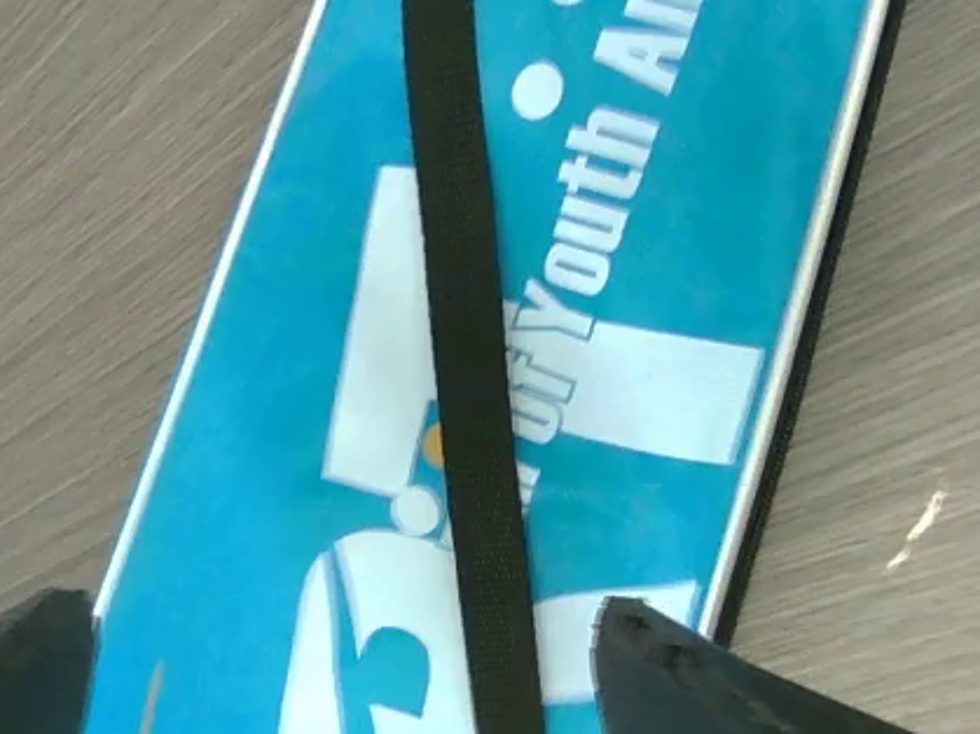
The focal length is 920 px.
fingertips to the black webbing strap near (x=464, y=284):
0.11 m
